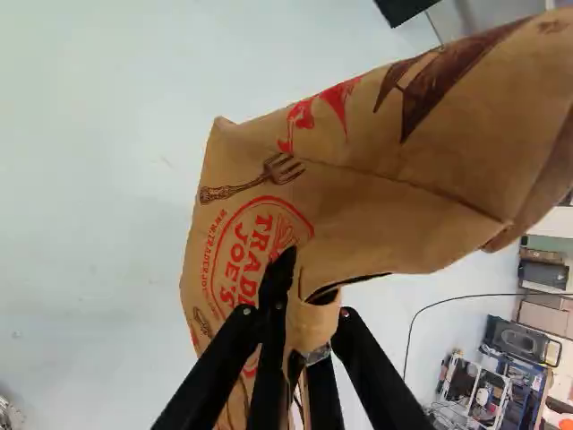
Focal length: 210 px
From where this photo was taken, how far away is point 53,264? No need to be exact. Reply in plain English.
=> 53 cm, roughly.
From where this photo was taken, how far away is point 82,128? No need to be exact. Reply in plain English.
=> 54 cm, roughly.
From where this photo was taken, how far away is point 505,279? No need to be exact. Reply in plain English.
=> 435 cm, roughly.
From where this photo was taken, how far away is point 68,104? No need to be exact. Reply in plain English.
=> 52 cm, roughly.
